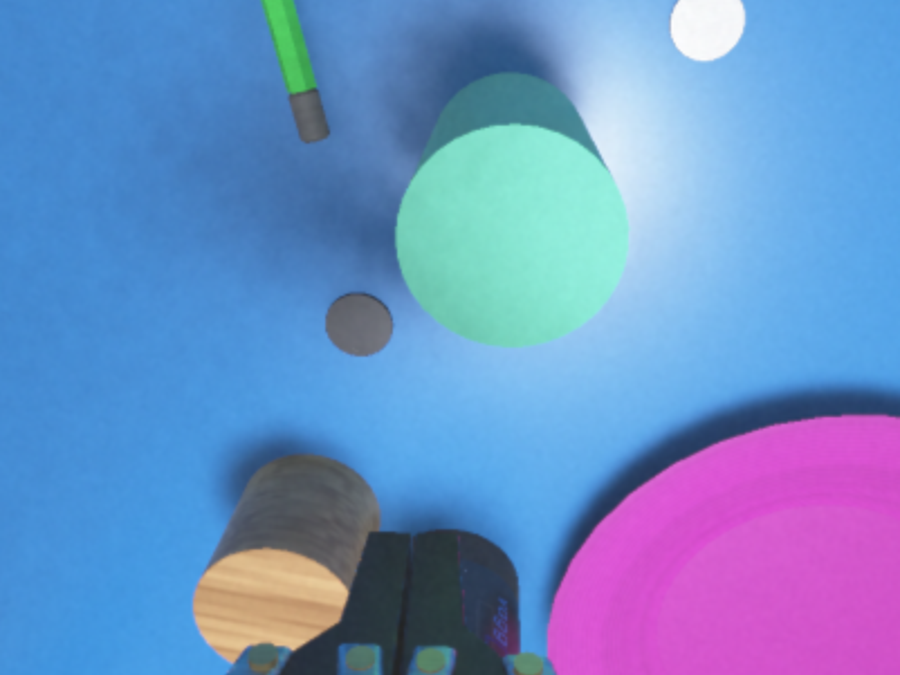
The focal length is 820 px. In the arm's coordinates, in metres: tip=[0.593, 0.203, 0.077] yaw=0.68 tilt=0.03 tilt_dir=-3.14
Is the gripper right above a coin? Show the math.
Coin: at (360, 324)
Where the gripper would land: (446, 347)
Gap right in the picture ≈ -0.027 m
Gap up in the picture ≈ 0.008 m
Picture right, in the arm's axes = (cos(yaw), sin(yaw)) = (cos(0.68), sin(0.68)) = (0.778, 0.629)
Picture up, in the arm's axes = (-sin(yaw), cos(yaw)) = (-0.629, 0.778)
Move = gap right * picture right + gap up * picture up = -0.027 * (0.778, 0.629) + 0.008 * (-0.629, 0.778) = (-0.026, -0.011) m
New position = tip + move = (0.593, 0.203) + (-0.026, -0.011) = (0.567, 0.192) m
Distance to move = sqrt((-0.026)^2 + (-0.011)^2) = 0.028 m
Lined up (within 0.02 m)? 0.028 >= 0.02, so no
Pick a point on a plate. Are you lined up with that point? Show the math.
Plate: at (827, 624)
Where the gripper would land: (446, 347)
Gap right in the picture ≈ 0.136 m
Gap up in the picture ≈ -0.099 m
Picture right, in the arm's axes = (cos(yaw), sin(yaw)) = (cos(0.68), sin(0.68)) = (0.778, 0.629)
Picture up, in the arm's axes = (-sin(yaw), cos(yaw)) = (-0.629, 0.778)
Move = gap right * picture right + gap up * picture up = 0.136 * (0.778, 0.629) + (-0.099) * (-0.629, 0.778) = (0.168, 0.009) m
New position = tip + move = (0.593, 0.203) + (0.168, 0.009) = (0.761, 0.212) m
Distance to move = sqrt(0.168^2 + 0.009^2) = 0.168 m
Lined up (within 0.02 m)? 0.168 >= 0.02, so no
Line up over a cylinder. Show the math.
Cylinder: at (286, 555)
Where the gripper would land: (446, 347)
Gap right in the picture ≈ -0.041 m
Gap up in the picture ≈ -0.043 m
Picture right, in the arm's axes = (cos(yaw), sin(yaw)) = (cos(0.68), sin(0.68)) = (0.778, 0.629)
Picture up, in the arm's axes = (-sin(yaw), cos(yaw)) = (-0.629, 0.778)
Move = gap right * picture right + gap up * picture up = -0.041 * (0.778, 0.629) + (-0.043) * (-0.629, 0.778) = (-0.005, -0.059) m
New position = tip + move = (0.593, 0.203) + (-0.005, -0.059) = (0.588, 0.144) m
Distance to move = sqrt((-0.005)^2 + (-0.059)^2) = 0.059 m
Lined up before moving (within 0.02 m)? 0.059 >= 0.02, so no
